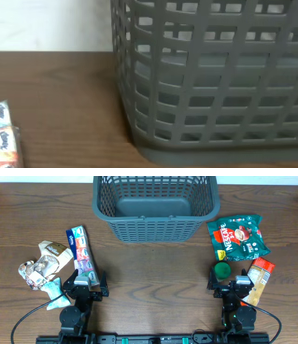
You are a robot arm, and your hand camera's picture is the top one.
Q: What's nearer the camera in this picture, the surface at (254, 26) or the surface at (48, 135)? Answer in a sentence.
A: Of the surface at (48, 135) and the surface at (254, 26), the one nearer the lens is the surface at (254, 26).
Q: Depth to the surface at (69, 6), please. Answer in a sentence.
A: In camera coordinates, the surface at (69, 6) has a depth of 0.567 m.
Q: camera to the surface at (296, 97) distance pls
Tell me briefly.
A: The surface at (296, 97) sits 0.312 m from the camera.
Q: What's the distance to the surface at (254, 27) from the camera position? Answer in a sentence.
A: The distance from the camera to the surface at (254, 27) is 0.257 m.
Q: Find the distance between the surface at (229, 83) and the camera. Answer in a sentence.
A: Looking through the camera, the surface at (229, 83) is about 0.284 m away.
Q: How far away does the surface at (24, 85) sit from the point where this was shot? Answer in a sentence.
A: From the viewpoint of this photo, the surface at (24, 85) is 0.471 m away.
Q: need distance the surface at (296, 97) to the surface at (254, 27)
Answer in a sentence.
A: The vector from the surface at (296, 97) to the surface at (254, 27) has a length of 0.097 m.
